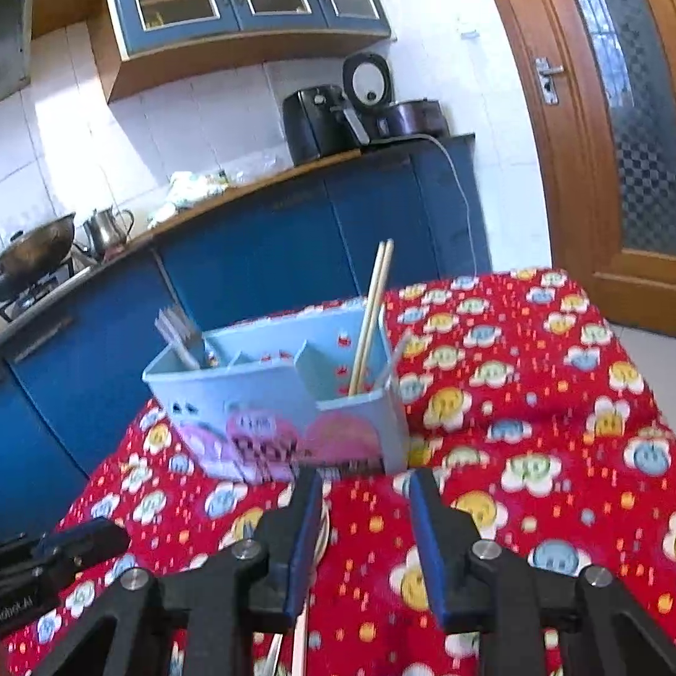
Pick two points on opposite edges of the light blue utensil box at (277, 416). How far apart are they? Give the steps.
Physical size: about 12.5 cm
Edge pixels: (256, 320), (291, 477)
Apparent size = sqrt((291 - 256)^2 + (477 - 320)^2) = 161 px
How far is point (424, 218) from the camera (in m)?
1.181
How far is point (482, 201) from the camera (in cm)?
139.3
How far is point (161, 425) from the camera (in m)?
0.412
